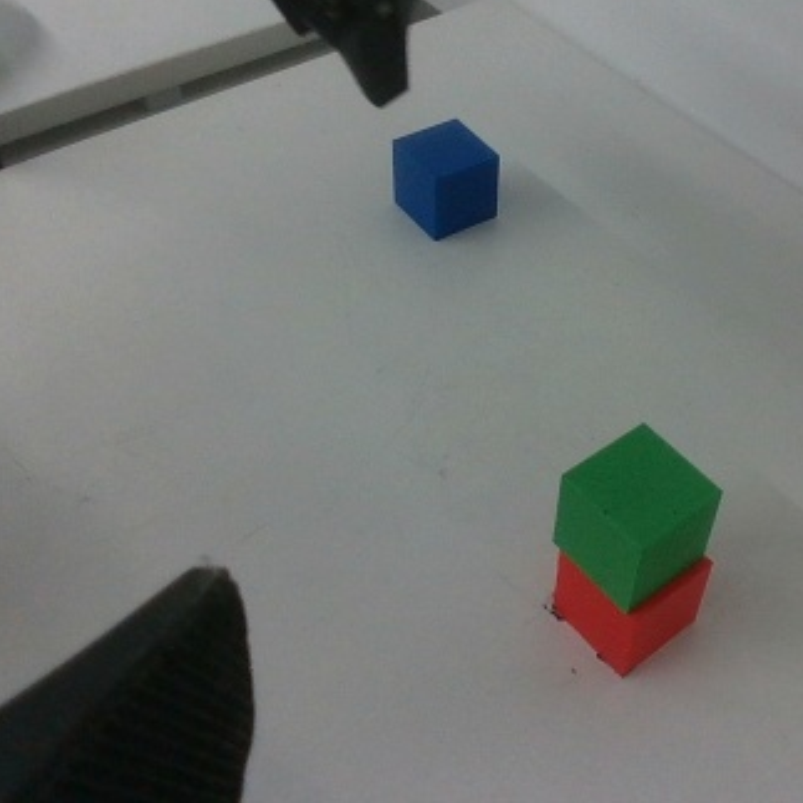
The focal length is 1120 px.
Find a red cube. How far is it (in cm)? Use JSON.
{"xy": [622, 632], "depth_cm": 50.7}
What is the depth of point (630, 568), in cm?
47.0
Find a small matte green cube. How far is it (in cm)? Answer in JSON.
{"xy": [640, 500], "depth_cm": 47.1}
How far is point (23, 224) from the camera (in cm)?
71.4
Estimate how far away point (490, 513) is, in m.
0.589
